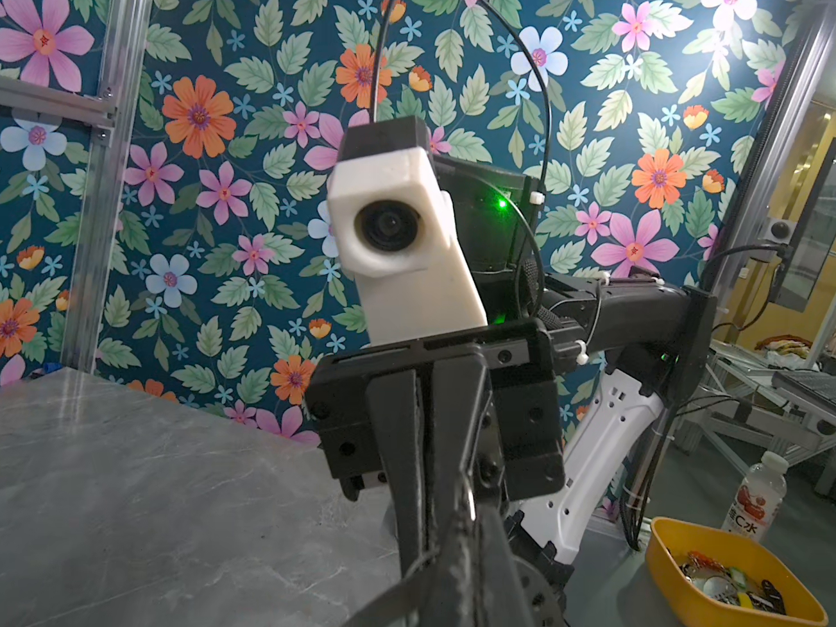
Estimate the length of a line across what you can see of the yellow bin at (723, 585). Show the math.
Actual span ≈ 25.8 cm
Edges: (649, 568), (823, 609)
Span in pixels = √((823 − 649)² + (609 − 568)²) = 179 px
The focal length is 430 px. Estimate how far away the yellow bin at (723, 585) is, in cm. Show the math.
Distance from the camera = focal length × actual span ÷ span in pixels = 430 × 25.8 ÷ 179 = 62.0 cm
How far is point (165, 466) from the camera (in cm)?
59.3
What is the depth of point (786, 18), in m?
0.67
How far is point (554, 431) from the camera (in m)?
0.19
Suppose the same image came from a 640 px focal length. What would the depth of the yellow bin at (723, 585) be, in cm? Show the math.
Distance from the camera = focal length × actual span ÷ span in pixels = 640 × 25.8 ÷ 179 = 92.2 cm
